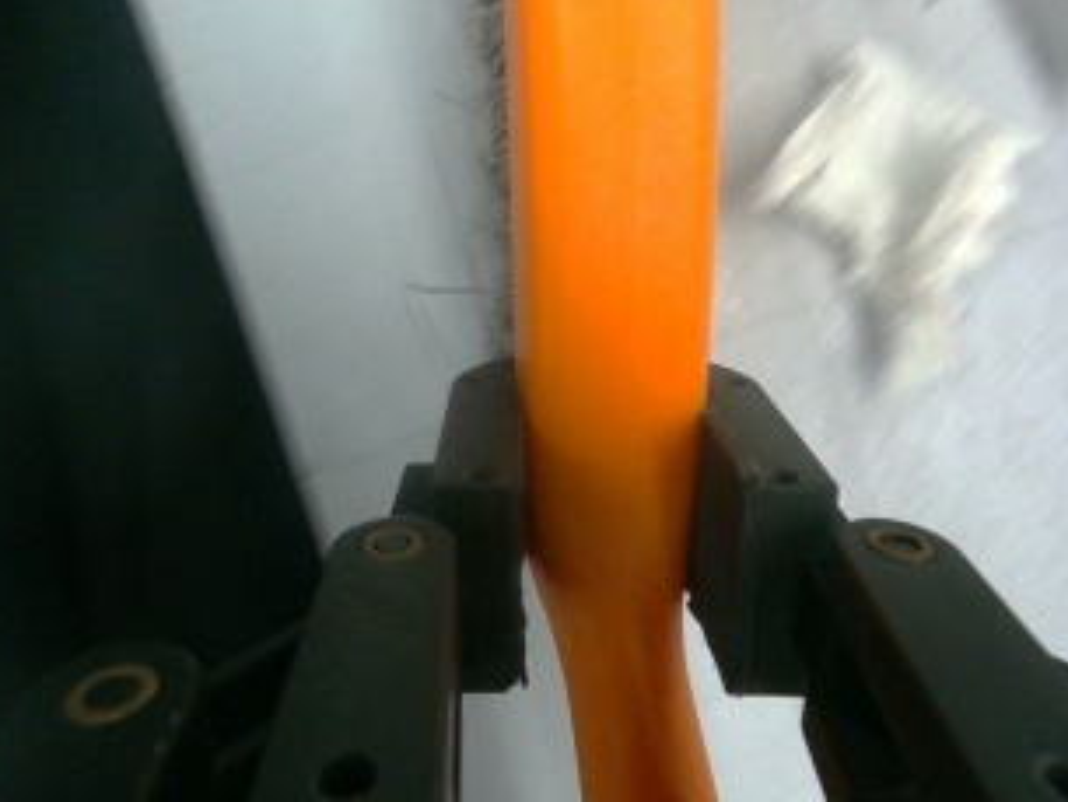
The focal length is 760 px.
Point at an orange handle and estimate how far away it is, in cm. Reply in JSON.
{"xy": [611, 22], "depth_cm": 7.9}
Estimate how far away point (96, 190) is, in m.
0.165
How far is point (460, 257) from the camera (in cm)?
15.7
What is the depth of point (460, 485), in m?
0.076
